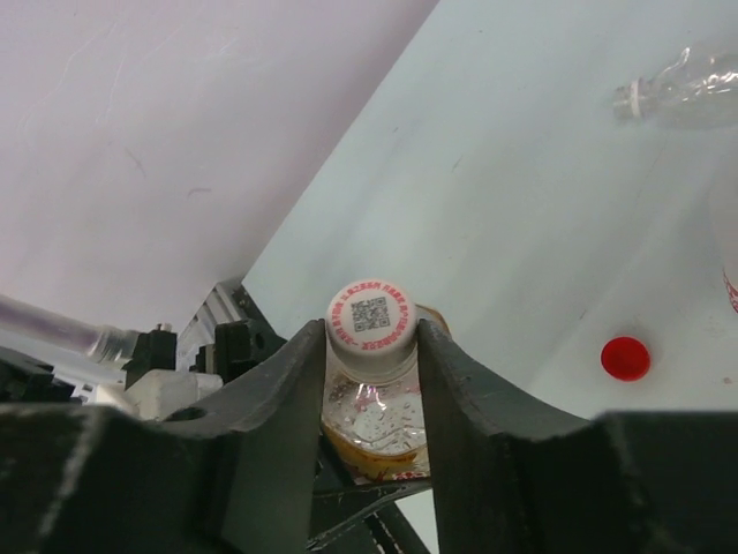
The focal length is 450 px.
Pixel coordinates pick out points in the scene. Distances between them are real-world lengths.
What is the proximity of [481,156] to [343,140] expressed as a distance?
0.269m

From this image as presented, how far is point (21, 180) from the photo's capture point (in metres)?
0.563

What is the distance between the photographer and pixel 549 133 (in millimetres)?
465

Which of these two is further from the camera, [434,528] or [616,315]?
[434,528]

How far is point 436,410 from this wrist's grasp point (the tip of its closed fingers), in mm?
54

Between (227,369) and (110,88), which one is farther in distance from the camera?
(110,88)

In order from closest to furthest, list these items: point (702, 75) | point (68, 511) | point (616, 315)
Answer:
point (68, 511) → point (616, 315) → point (702, 75)

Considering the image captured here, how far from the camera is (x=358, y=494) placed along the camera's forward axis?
22.6cm

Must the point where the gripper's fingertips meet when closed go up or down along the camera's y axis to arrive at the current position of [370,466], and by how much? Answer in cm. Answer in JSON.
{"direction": "down", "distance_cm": 6.4}

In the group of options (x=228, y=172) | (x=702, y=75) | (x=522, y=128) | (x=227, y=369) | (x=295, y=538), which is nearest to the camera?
(x=295, y=538)

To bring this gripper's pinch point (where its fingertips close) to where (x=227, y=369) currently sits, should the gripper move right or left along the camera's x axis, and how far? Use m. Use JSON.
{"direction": "left", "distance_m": 0.065}

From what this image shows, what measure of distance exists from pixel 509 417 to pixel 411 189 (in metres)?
0.507

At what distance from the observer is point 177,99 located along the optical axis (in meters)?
0.610

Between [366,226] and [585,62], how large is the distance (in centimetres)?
30.6

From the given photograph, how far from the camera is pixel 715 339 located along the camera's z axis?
0.311 m

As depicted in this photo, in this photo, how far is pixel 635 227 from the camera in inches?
14.73

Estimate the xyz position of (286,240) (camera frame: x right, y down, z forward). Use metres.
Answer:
(-0.134, -0.060, 0.692)

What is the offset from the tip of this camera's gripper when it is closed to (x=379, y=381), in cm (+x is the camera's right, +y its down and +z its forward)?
(0.3, 1.7, 0.2)

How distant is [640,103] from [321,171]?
1.481 ft

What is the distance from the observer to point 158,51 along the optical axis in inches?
22.62

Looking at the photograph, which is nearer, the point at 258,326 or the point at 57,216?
the point at 258,326

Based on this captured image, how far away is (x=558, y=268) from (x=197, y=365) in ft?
1.044

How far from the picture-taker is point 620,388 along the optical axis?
1.102 feet

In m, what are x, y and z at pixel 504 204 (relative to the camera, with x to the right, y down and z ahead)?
(0.135, -0.078, 0.466)

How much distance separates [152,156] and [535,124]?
504 millimetres

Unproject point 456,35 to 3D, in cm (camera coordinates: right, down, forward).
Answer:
(11.4, -34.1, 62.5)

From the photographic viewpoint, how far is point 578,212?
41.2 centimetres
